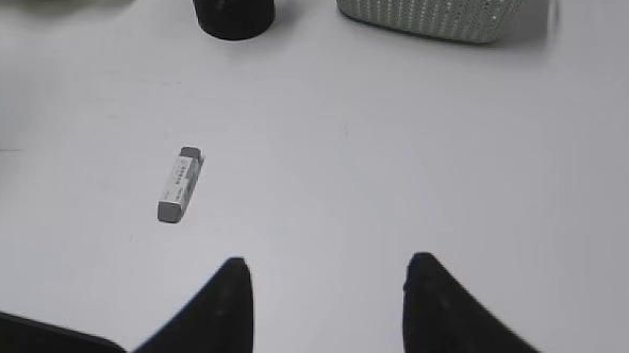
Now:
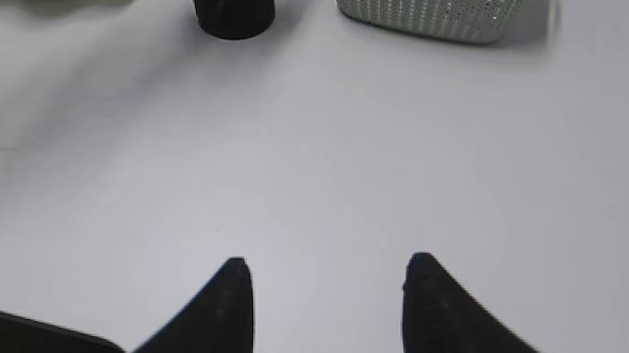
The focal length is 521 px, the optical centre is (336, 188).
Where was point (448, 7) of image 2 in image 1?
[448, 7]
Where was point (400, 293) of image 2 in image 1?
[401, 294]
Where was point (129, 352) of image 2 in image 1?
[130, 352]
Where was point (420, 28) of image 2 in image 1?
[420, 27]
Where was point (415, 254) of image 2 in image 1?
[416, 254]
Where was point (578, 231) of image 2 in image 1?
[578, 230]
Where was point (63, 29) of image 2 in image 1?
[63, 30]
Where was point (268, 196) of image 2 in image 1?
[269, 196]
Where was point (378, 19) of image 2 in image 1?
[378, 19]
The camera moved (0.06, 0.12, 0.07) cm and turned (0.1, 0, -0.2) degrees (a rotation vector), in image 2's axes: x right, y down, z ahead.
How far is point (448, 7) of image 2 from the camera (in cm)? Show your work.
Same point in image 1: (448, 7)
Lens distortion: small
With the camera's turn undone = (448, 7) rotated by (-0.1, 0, 0.2) degrees = (449, 8)
Shift in x = 449 - 448 = 1 px, too small to triangulate
Depth by eye ≈ 45.9 cm
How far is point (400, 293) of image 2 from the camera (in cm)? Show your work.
Same point in image 1: (401, 294)
Lens distortion: small
With the camera's turn undone = (401, 294) rotated by (-0.1, 0, 0.2) degrees = (401, 295)
Shift in y = 295 - 293 = 2 px, too small to triangulate
Depth by eye ≈ 34.6 cm
